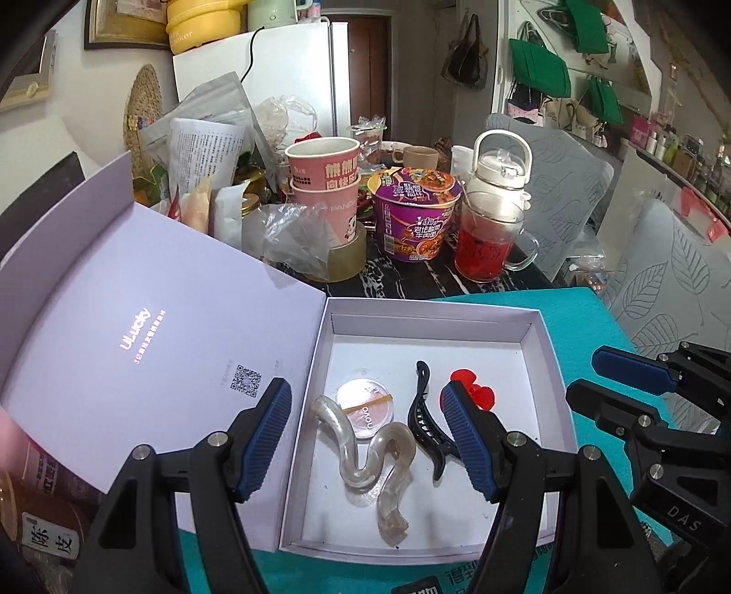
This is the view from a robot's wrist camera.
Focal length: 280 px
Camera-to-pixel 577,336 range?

~0.289m

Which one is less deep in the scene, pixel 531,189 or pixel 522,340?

Pixel 522,340

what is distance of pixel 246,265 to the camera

~0.228m

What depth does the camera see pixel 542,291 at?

~0.341m

